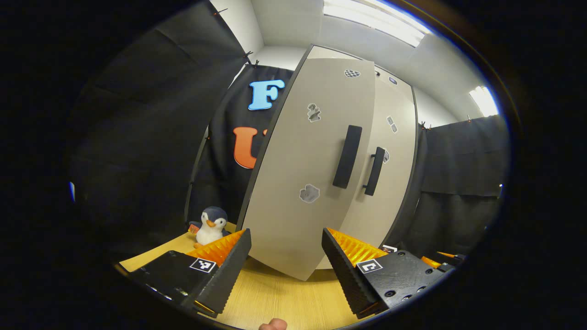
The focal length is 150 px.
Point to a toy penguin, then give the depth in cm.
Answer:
(210,226), 53.5 cm

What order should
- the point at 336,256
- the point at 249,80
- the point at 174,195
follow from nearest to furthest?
the point at 336,256, the point at 174,195, the point at 249,80

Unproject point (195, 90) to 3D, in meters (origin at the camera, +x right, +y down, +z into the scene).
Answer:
(-0.644, -0.577, 0.695)

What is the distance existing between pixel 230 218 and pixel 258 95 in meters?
1.147

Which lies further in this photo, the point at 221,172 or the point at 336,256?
the point at 221,172

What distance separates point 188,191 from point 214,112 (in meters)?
0.758

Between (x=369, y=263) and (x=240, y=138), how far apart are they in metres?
1.105

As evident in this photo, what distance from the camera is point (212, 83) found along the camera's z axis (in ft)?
2.651

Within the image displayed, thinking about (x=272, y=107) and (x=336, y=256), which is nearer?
(x=336, y=256)

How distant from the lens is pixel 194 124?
0.821 meters

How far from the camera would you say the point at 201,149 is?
99.8 centimetres

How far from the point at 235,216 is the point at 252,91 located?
1.162 m

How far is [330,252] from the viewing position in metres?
0.114

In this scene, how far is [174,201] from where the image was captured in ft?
2.567

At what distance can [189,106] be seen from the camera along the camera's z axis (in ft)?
2.310

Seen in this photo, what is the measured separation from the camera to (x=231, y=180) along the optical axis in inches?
39.97

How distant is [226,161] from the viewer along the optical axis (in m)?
1.012

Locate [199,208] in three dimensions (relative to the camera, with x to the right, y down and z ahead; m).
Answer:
(-0.741, 0.380, 0.961)
